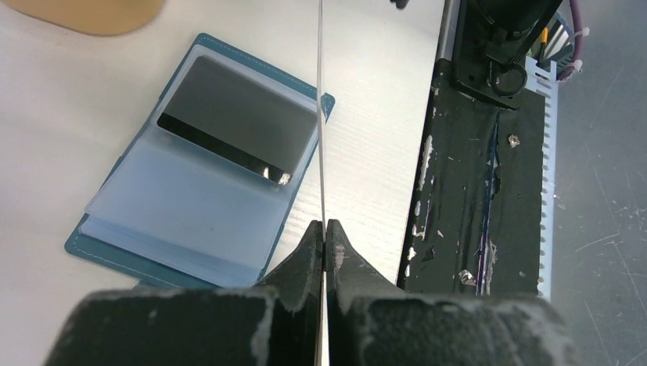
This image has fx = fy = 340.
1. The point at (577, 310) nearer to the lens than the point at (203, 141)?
no
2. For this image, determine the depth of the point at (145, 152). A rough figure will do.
about 196 millimetres
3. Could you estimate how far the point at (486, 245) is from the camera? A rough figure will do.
about 254 millimetres
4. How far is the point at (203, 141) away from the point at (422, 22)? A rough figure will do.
about 219 millimetres
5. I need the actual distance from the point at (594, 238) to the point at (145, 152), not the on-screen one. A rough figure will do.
about 357 millimetres
